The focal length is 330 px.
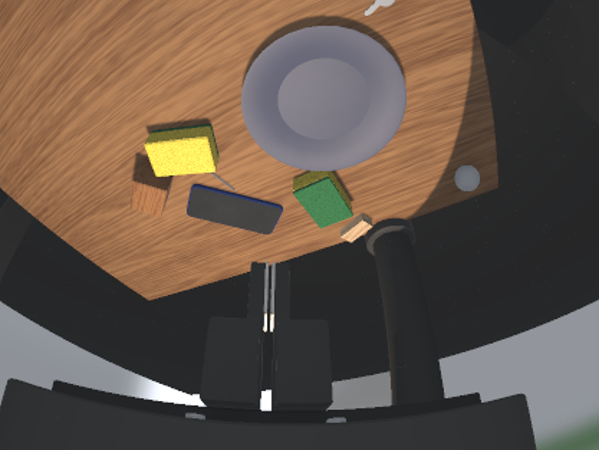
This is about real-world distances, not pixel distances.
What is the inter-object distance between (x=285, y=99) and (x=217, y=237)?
29.3 centimetres

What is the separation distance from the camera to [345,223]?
560 mm

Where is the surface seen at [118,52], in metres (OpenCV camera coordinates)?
(-0.212, -0.208, 0.317)

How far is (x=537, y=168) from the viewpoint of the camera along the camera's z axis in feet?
5.294

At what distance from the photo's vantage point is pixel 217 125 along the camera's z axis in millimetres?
409

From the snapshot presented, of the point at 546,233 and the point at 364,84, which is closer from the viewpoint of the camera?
the point at 364,84

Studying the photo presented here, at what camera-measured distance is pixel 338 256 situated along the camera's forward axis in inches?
85.20

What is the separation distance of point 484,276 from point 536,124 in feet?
4.794

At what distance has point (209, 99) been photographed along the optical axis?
0.380 metres

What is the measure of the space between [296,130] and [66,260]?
8.453 ft

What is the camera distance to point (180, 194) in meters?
0.498

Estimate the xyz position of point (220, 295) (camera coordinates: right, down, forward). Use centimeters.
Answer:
(-61.8, 55.7, 252.1)

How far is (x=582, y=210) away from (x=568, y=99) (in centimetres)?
111.2

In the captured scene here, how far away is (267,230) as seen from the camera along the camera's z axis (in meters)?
0.555

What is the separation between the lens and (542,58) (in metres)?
0.572
